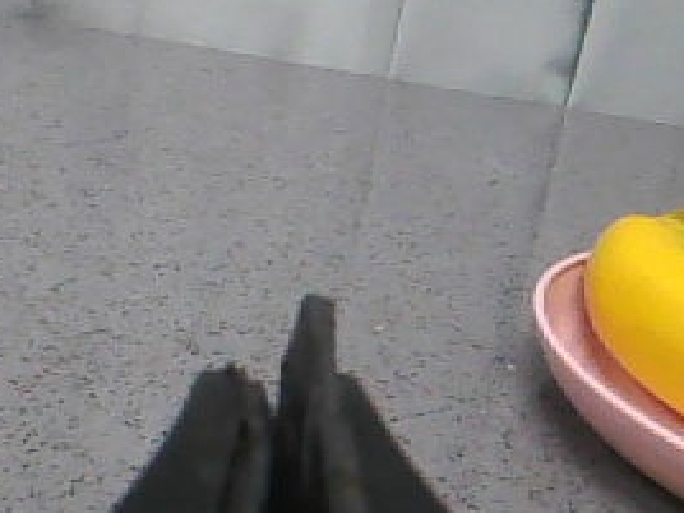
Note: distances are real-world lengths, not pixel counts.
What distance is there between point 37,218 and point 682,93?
0.481 meters

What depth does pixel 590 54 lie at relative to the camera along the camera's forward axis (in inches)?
30.96

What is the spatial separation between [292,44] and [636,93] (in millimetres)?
222

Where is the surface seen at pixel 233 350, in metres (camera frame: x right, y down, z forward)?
(-0.034, 0.029, 0.392)

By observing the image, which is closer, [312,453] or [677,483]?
[312,453]

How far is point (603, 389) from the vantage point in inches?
14.13

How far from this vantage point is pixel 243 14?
30.69 inches

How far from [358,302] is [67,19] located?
414 millimetres

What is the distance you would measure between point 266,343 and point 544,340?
8.7 cm

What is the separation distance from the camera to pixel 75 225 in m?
0.466

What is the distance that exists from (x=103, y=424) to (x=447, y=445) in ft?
0.319

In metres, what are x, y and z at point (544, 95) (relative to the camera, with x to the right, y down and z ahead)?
(0.130, -0.103, 0.801)

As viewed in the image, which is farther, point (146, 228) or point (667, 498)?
point (146, 228)

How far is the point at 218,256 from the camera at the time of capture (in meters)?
0.462

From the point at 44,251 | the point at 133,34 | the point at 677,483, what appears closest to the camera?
the point at 677,483

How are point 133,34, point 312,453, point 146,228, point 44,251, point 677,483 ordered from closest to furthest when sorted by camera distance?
point 312,453 < point 677,483 < point 44,251 < point 146,228 < point 133,34

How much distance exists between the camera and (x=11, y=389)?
34.5 cm

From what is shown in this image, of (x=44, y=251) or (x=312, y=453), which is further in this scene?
(x=44, y=251)

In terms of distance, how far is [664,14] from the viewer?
78.0cm

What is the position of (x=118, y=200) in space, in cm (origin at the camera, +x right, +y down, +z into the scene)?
(-9.0, -2.3, 50.1)

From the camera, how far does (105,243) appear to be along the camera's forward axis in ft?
1.494

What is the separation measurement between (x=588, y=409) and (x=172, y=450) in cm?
27.9

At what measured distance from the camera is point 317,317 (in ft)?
0.432
